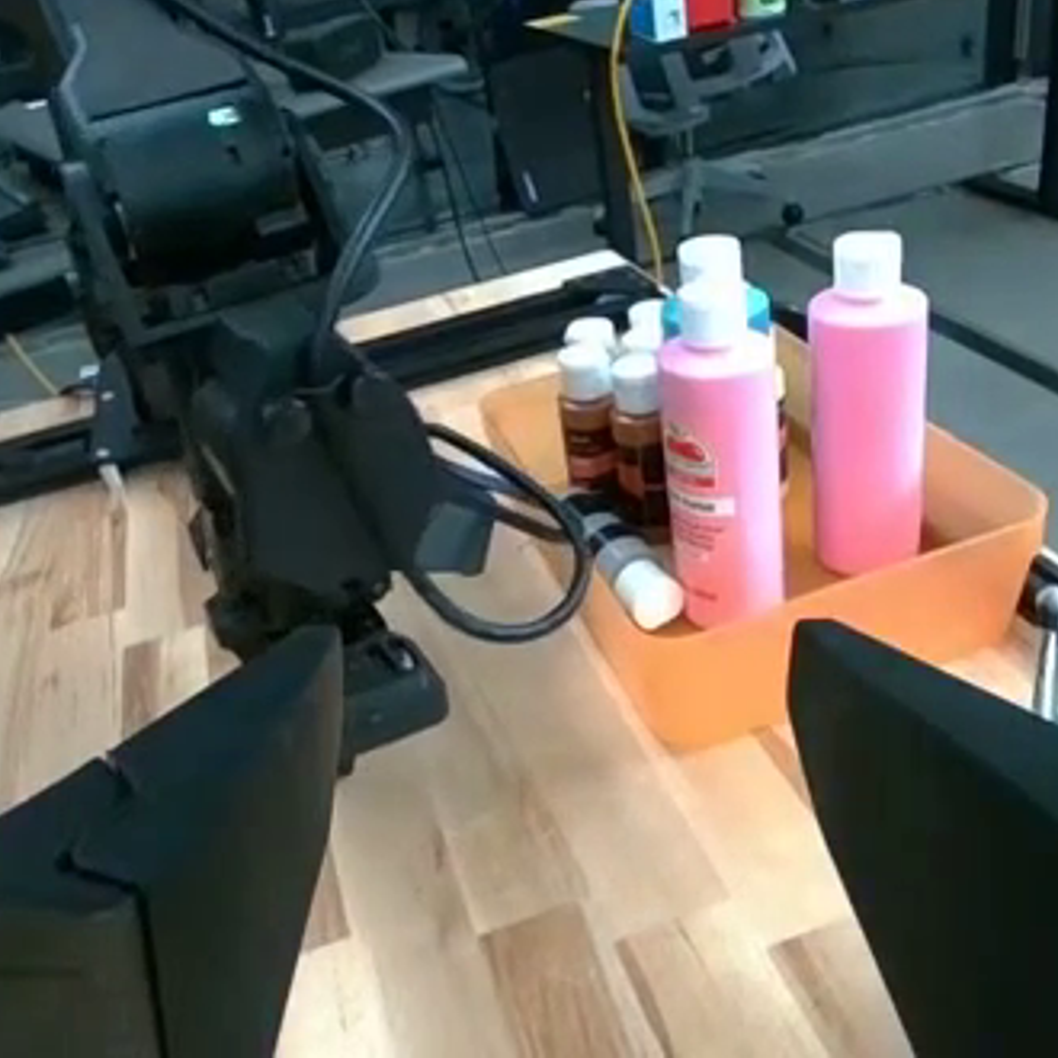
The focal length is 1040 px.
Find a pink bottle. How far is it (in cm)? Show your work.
Position in the image: (867, 315)
Endpoints: (812, 402), (924, 402)
Apparent size = 924 - 812 = 112 px
Actual size ~ 4.8 cm
Distance = focal length * actual size / apparent size = 1040 * 4.8 / 112 = 44.6 cm
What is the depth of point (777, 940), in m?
0.351
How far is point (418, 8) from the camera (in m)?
3.519
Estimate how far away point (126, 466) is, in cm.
73.7
